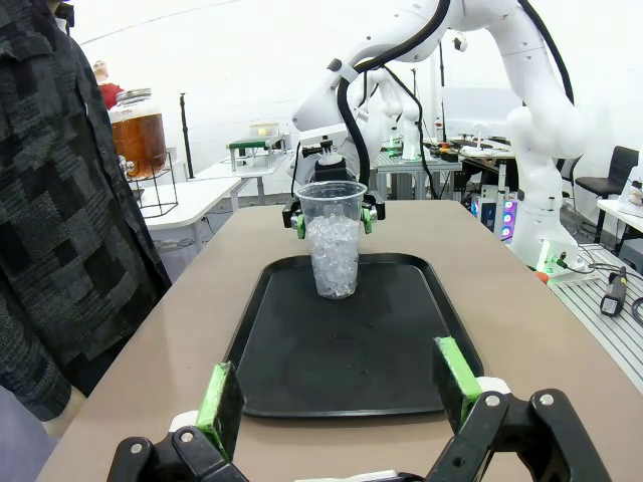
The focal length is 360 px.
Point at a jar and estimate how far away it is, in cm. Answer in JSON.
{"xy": [137, 119], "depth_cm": 86.5}
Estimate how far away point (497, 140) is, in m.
2.503
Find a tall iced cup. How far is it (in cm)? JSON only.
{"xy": [332, 205], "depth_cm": 42.6}
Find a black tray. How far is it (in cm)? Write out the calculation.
Location: (313, 356)
Edge pixels: (236, 338), (466, 332)
Size in the image = √((466 - 236)² + (338 - 332)²) = 230 px
True size ≈ 26.5 cm
Distance = focal length × true size / size in the image = 360 × 26.5 / 230 = 41.5 cm
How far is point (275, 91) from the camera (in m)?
3.277
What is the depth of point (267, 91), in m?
3.281
